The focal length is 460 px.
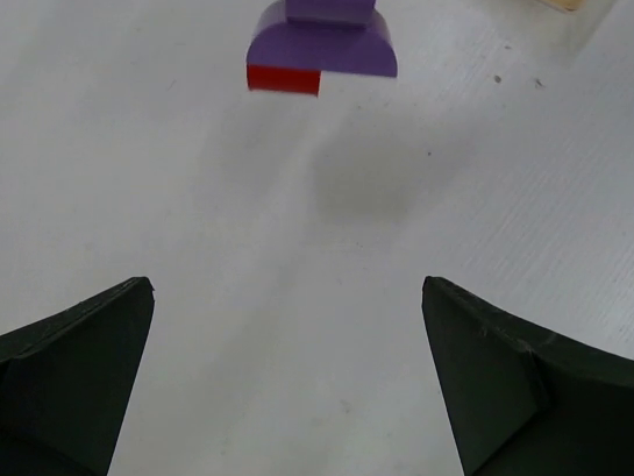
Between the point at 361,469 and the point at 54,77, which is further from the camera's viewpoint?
the point at 54,77

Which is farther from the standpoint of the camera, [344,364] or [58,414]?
[344,364]

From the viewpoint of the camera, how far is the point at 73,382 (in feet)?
0.327

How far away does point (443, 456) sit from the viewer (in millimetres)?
297

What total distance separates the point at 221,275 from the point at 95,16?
0.263 m

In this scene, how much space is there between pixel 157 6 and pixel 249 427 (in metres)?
0.352

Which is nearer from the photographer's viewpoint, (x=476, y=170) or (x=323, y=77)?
(x=476, y=170)

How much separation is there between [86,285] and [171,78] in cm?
18.3

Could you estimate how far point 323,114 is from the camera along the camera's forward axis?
344 millimetres

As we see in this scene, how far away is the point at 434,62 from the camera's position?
33.4cm

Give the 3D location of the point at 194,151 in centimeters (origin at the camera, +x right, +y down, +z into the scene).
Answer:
(-9.7, -6.9, 35.9)

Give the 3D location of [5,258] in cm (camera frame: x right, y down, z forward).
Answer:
(-26.7, 1.8, 37.7)

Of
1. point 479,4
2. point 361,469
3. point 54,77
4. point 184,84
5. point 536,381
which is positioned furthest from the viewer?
point 54,77

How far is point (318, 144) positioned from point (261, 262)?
97 mm

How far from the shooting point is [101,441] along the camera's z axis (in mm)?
113

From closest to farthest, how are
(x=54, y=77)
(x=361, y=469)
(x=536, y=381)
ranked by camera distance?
1. (x=536, y=381)
2. (x=361, y=469)
3. (x=54, y=77)

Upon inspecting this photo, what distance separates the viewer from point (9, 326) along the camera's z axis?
36.8 centimetres

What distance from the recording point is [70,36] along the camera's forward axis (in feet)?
1.302

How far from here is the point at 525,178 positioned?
1.022 feet

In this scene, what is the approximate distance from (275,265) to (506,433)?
0.832 feet

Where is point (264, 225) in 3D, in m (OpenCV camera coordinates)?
(-0.039, -0.010, 0.340)

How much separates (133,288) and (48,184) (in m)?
0.306

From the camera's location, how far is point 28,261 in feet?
1.224
